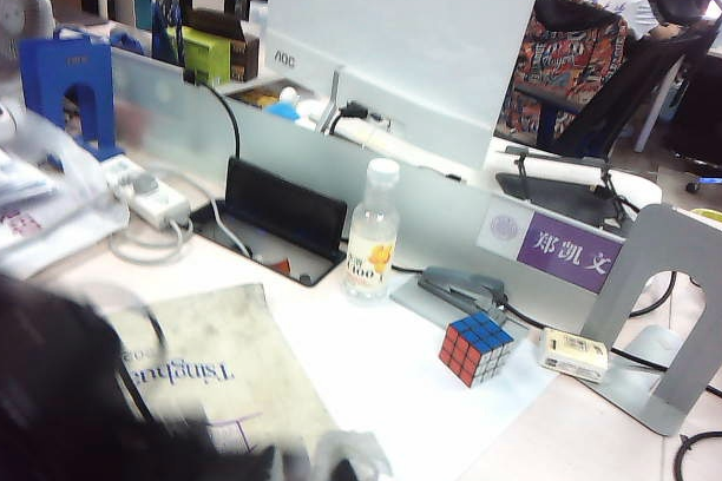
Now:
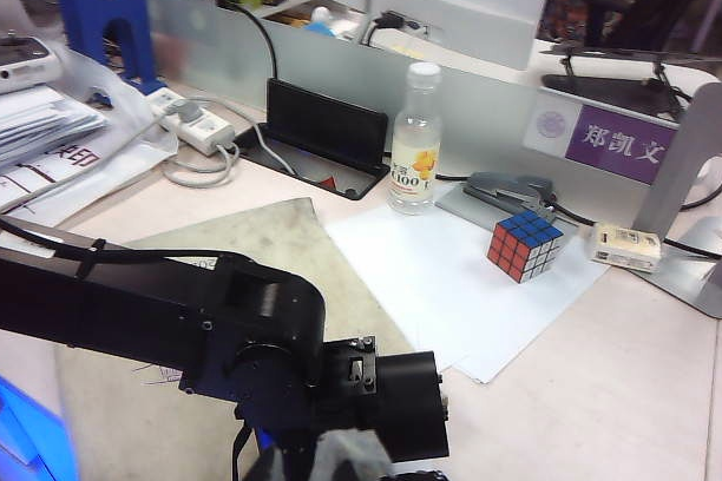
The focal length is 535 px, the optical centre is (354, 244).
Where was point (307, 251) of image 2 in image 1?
[253, 343]
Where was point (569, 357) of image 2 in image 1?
[517, 474]
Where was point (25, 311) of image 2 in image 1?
moved
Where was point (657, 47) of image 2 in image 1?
[604, 151]
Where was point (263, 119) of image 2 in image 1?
[222, 195]
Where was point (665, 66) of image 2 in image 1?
[612, 173]
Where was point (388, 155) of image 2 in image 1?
[345, 241]
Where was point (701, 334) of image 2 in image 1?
[647, 451]
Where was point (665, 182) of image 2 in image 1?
[612, 293]
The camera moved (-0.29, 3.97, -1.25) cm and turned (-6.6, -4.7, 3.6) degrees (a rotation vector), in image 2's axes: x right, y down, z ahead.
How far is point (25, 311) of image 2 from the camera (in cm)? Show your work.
Same point in image 1: it moved, so can't triangulate
Depth ≈ 26.1 cm
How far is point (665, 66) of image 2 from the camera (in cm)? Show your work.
Same point in image 1: (612, 173)
Lens distortion: small
Without the rotation = (612, 173) rotated by (6.6, 4.7, -3.6) degrees = (668, 85)
Shift in y = 85 − 66 = 19 px
Pixels from centre = 85 − 244 = -159 px
Depth = (focal length × move down − pixels from centre × move ahead) / shift = (535 × 3.97 − (-159) × (-1.25)) / 19 = (2123.95 − 198.75) / 19 = 1925.2 / 19 = 101.3 cm
